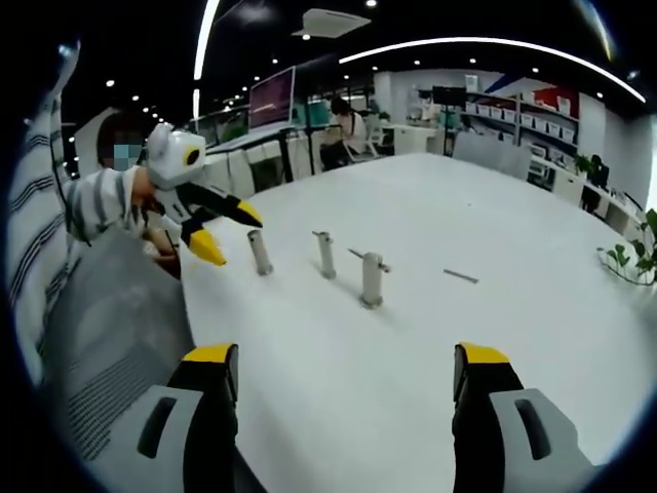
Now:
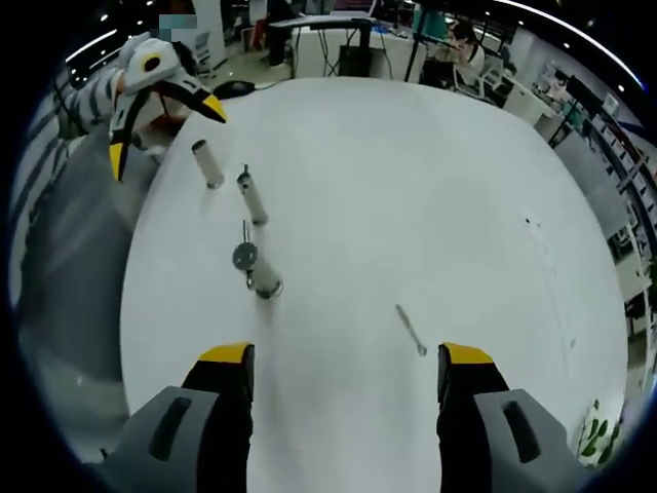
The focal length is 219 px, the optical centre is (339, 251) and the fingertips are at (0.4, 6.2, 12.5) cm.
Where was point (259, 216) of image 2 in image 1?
[329, 271]
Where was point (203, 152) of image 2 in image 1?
[257, 240]
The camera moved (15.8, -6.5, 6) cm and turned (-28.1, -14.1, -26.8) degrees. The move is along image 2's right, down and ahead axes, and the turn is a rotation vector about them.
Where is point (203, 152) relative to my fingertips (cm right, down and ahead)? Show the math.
Same point in image 1: (257, 240)
Lens distortion: too large to triangulate
Depth by eye ~ 18.7 cm
Right of the camera ~ -14.8 cm
Down from the camera ~ -10.8 cm
Offset = (right, down, depth) - fingertips = (-14.8, -10.8, 18.7) - (0.4, 6.2, 12.5) = (-15.2, -17.0, 6.2) cm
Between the fingers? no
